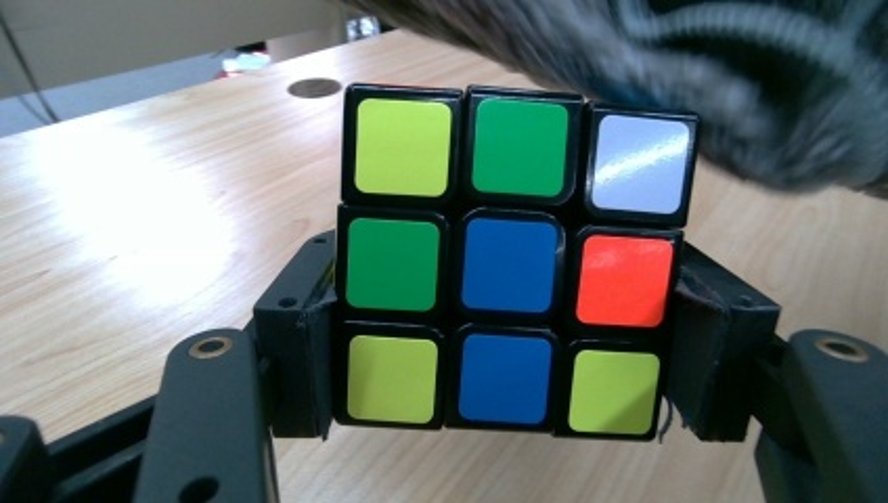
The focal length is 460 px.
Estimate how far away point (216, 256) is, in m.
0.242
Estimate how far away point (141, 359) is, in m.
0.192
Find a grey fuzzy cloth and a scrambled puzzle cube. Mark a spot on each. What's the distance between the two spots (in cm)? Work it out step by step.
Grey fuzzy cloth: pixel (658, 55), depth ~ 9.2 cm
Scrambled puzzle cube: pixel (516, 189), depth ~ 7.5 cm
Gap in the image plane ~ 4.3 cm
Depth gap = 9.2 - 7.5 = 1.7 cm
Straight-line distance = sqrt(gap in the image plane**2 + depth gap**2) = sqrt(4.3**2 + 1.7**2) = 4.6 cm
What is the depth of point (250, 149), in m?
0.330
